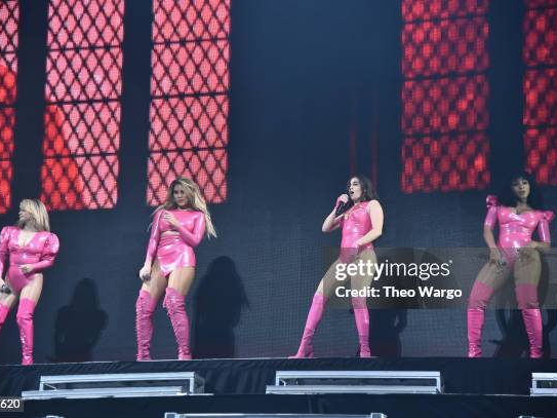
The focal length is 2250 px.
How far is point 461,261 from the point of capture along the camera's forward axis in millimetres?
18211

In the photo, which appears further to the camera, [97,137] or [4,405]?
[97,137]

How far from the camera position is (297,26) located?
20.0m

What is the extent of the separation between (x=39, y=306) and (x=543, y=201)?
4.76 metres

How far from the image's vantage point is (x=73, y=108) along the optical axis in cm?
2066

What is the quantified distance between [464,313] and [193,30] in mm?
4064

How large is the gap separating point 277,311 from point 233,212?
1.16m

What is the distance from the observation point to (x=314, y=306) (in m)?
17.2

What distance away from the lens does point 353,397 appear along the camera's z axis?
46.1 feet

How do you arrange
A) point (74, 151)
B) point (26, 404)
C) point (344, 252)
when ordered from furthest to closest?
point (74, 151) → point (344, 252) → point (26, 404)

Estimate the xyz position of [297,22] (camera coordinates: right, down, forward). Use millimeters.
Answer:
(173, -1660, 20048)

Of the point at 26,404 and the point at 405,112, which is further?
the point at 405,112

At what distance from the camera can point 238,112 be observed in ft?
65.3

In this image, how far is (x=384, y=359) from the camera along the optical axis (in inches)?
635

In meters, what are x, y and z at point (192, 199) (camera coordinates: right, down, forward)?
(-0.69, -0.07, 18.00)

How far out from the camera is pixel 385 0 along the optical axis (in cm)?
1971

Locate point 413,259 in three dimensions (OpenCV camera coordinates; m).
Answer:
(1.10, 0.41, 18.33)

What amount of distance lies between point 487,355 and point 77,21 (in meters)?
5.59

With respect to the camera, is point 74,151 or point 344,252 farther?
point 74,151

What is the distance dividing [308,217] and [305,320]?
995 millimetres

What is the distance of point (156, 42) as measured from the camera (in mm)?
20588

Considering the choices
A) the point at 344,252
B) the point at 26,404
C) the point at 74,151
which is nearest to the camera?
the point at 26,404

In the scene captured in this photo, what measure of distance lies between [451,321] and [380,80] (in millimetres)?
2420
